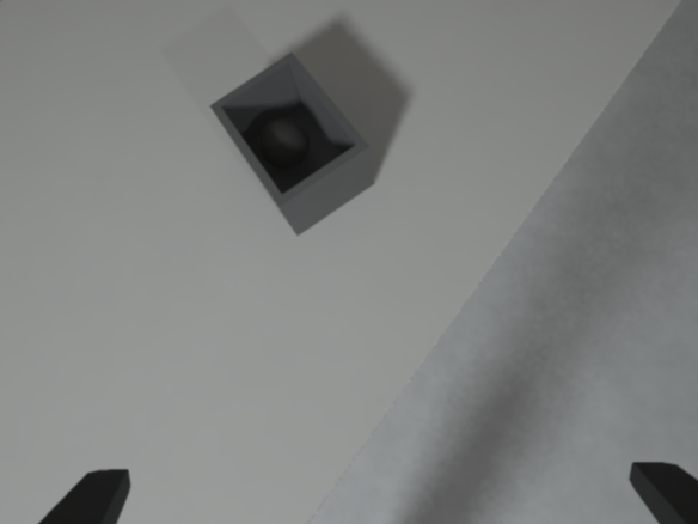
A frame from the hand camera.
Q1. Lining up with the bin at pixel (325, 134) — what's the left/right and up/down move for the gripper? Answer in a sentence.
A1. Adjust 1 mm left and 16 mm up.

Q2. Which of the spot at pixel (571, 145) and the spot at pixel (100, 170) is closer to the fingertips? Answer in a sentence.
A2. The closer one is the spot at pixel (571, 145).

